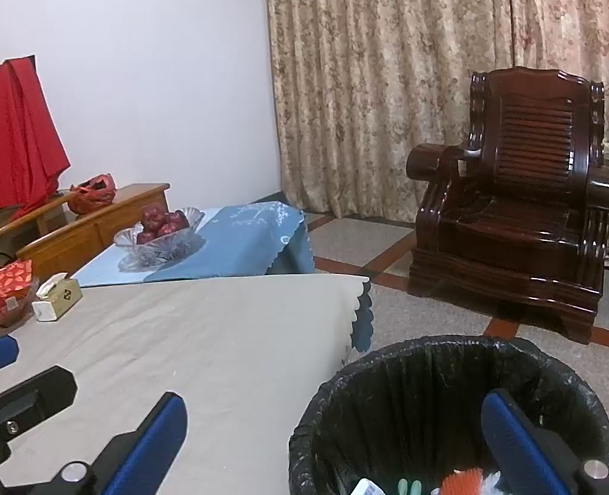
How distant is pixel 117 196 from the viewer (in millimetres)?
1718

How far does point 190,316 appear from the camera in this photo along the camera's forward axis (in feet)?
2.167

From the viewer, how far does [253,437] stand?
383 millimetres

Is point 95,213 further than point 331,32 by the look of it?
No

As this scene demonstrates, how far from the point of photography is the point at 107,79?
1.707 metres

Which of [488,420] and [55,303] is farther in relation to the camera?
[55,303]

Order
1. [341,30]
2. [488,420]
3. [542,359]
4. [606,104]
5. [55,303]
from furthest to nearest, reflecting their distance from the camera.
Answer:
[341,30] → [606,104] → [55,303] → [542,359] → [488,420]

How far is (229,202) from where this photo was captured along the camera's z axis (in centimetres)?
257.4

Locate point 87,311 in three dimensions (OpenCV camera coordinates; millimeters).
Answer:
(-517, 136, 752)

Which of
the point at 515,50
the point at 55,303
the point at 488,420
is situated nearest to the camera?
the point at 488,420

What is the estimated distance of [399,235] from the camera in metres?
2.236

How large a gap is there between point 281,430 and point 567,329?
1.212 meters

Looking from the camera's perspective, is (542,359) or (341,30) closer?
(542,359)

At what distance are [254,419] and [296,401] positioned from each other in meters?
0.059

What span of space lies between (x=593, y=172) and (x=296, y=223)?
41.48 inches

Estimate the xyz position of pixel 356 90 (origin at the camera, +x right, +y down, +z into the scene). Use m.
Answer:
(0.326, -1.049, 2.278)

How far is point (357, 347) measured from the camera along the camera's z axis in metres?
0.704

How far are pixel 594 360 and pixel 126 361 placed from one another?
1.384 meters

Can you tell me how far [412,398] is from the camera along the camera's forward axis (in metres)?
0.444

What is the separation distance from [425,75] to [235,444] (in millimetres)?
2196

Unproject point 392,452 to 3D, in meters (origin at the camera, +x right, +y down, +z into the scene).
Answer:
(0.120, 0.284, 0.444)

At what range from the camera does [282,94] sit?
2680 mm

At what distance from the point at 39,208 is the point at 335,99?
192.1 centimetres
